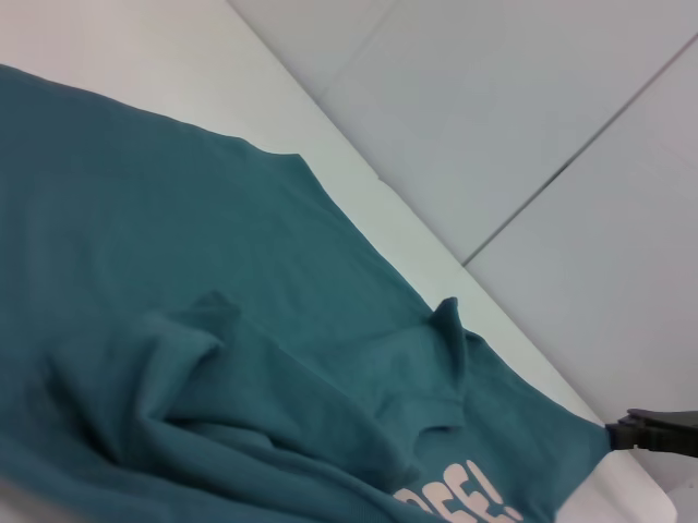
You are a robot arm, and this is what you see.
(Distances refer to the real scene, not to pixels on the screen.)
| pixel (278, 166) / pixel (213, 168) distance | 0.13 metres |
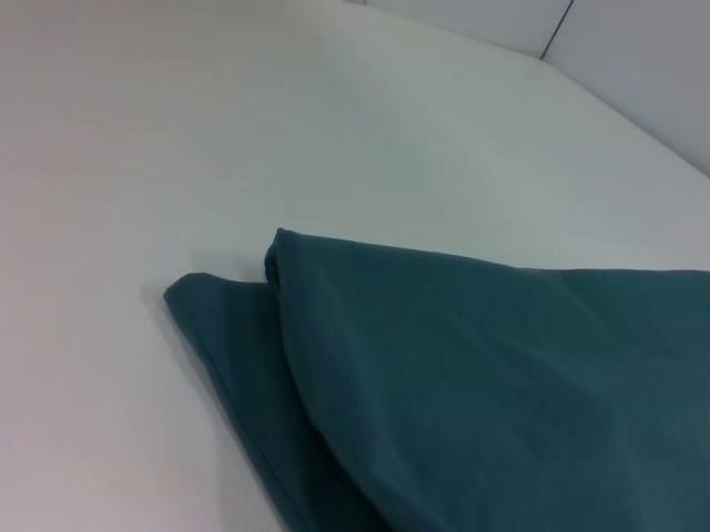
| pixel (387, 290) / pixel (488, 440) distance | 0.10 metres |
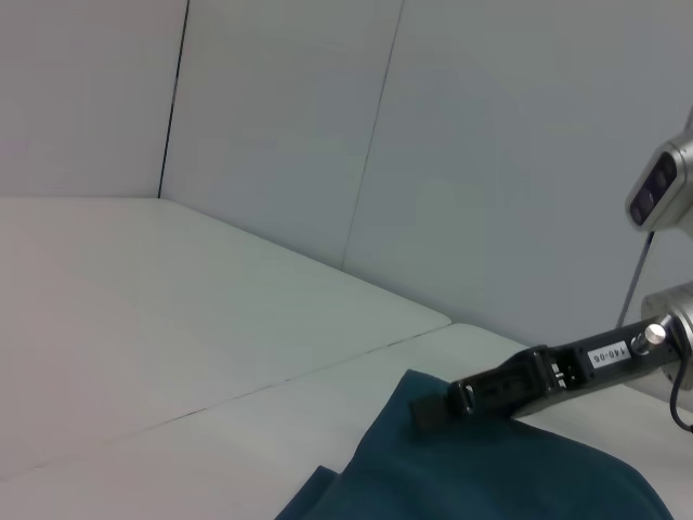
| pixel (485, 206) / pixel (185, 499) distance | 0.57 metres |
